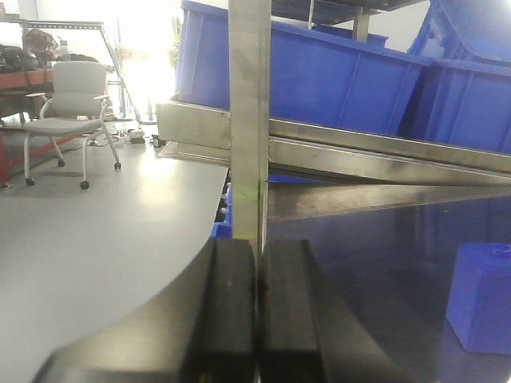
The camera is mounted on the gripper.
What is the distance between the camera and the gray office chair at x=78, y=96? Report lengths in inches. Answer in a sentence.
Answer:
The distance from the camera to the gray office chair at x=78, y=96 comes out to 107.8in.
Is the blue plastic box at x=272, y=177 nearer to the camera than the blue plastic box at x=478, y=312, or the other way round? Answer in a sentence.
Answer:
The blue plastic box at x=478, y=312 and the blue plastic box at x=272, y=177 differ in depth, and the closer of them is the blue plastic box at x=478, y=312.
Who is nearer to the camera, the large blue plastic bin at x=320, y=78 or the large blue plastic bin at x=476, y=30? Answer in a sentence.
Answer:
From the camera's viewpoint, the closer of the large blue plastic bin at x=320, y=78 and the large blue plastic bin at x=476, y=30 is the large blue plastic bin at x=320, y=78.
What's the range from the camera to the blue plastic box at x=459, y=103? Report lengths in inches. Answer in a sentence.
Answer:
From the look of it, the blue plastic box at x=459, y=103 is 27.5in from the camera.
